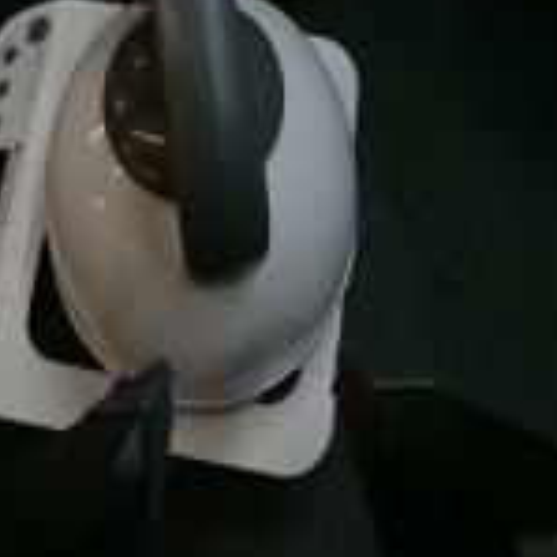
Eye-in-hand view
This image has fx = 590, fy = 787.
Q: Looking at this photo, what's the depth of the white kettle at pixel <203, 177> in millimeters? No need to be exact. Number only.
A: 150
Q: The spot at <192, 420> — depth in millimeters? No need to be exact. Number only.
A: 242
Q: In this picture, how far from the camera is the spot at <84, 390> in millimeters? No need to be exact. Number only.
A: 241
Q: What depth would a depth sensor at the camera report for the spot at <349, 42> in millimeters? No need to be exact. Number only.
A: 358
